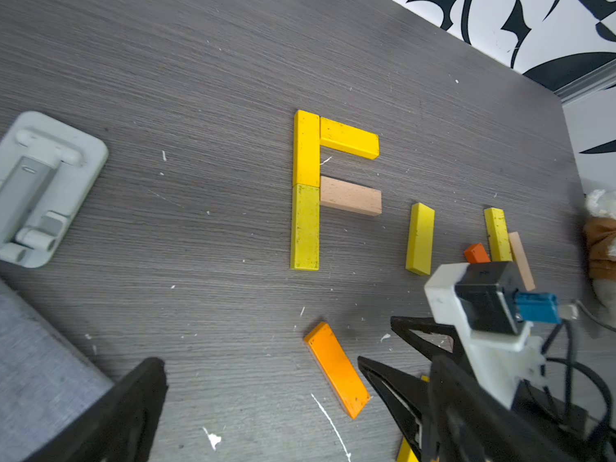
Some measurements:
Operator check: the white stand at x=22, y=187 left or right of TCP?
Should be left.
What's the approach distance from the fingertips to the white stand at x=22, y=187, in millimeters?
Close to 130 millimeters.
